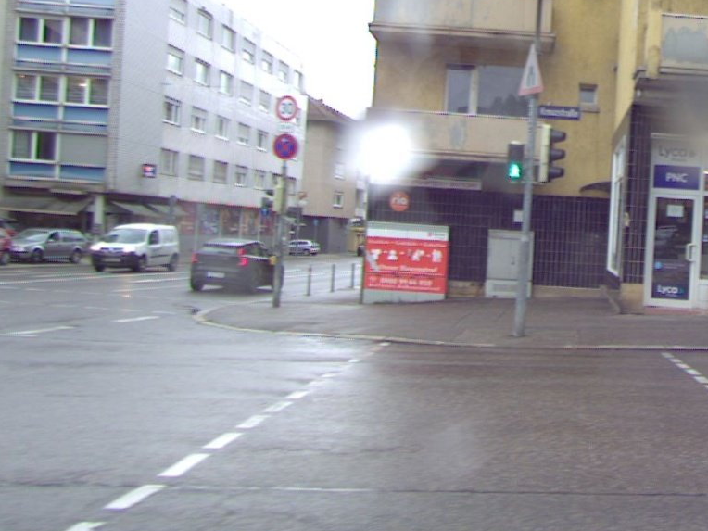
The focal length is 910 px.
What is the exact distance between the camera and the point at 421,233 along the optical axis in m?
22.7

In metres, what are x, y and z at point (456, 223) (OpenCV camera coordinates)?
(2.60, -1.00, 22.98)

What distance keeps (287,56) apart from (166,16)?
73.5 ft

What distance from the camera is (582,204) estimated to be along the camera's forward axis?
22337mm

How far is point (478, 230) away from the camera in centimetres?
2292

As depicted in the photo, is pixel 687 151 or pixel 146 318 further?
pixel 146 318

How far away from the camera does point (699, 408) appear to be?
16432mm

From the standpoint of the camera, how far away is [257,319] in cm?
1787

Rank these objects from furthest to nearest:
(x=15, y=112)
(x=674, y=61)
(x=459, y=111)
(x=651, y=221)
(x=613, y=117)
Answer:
(x=15, y=112)
(x=459, y=111)
(x=613, y=117)
(x=651, y=221)
(x=674, y=61)

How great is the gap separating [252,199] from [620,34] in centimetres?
5244

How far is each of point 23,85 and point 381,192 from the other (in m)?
31.9

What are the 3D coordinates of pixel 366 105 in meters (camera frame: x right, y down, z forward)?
(0.38, -3.87, 23.24)

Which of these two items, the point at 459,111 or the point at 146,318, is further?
the point at 459,111

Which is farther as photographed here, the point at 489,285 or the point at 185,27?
the point at 185,27

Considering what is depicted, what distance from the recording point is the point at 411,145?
22009 mm

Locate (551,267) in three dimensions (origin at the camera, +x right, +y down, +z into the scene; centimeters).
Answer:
(497, 6, 2258)

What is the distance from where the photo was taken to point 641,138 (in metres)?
16.3

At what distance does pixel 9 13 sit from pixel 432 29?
111 ft

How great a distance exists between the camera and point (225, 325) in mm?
16945

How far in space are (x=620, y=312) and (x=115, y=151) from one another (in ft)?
122

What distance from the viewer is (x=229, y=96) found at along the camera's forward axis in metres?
64.0

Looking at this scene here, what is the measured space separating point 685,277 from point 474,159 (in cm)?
675

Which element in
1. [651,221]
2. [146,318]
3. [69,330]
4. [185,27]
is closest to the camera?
[69,330]
